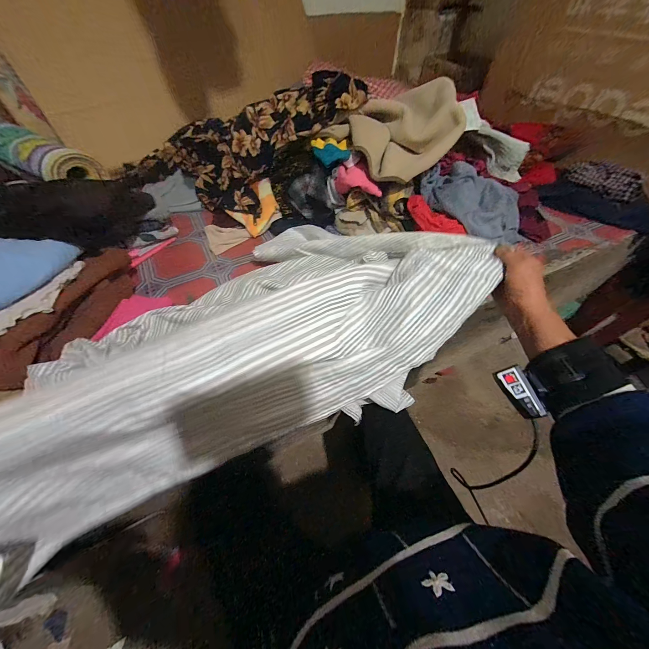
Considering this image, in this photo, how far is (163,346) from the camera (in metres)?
0.250

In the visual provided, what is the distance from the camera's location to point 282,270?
1.722 ft

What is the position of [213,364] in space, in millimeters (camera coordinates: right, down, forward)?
(-99, 36, 242)

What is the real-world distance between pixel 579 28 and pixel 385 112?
772mm

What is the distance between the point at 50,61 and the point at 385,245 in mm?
1415

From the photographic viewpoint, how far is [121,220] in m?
0.708

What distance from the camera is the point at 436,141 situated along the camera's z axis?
27.43 inches

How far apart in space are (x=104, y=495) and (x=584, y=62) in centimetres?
168.5

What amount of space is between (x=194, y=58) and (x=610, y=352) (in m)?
2.154

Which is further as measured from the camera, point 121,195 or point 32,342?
point 121,195

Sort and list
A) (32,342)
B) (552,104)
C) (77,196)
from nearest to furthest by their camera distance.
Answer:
(32,342), (77,196), (552,104)

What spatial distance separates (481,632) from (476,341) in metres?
0.956

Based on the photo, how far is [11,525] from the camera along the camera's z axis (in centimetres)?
25.0

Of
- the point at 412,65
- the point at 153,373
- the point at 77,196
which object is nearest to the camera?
the point at 153,373

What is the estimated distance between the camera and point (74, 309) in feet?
1.690

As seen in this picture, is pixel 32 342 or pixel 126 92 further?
pixel 126 92

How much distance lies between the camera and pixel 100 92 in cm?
109.6

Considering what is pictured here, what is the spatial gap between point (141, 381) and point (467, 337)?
41.92 inches

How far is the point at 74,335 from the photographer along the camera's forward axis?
51.3cm

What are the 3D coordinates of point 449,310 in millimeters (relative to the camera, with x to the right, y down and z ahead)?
(153, -18, 334)

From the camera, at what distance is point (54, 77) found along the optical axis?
99.4cm

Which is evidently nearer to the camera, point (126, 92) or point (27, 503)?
point (27, 503)

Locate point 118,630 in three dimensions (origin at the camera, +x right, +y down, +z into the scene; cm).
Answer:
(-55.0, 81.9, 72.8)
